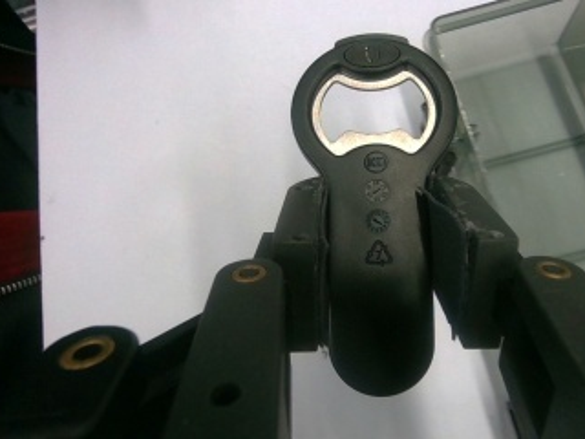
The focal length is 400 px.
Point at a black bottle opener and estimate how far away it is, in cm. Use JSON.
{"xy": [373, 167], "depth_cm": 9.0}
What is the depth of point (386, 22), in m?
0.203
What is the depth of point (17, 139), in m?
0.291
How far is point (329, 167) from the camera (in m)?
0.091
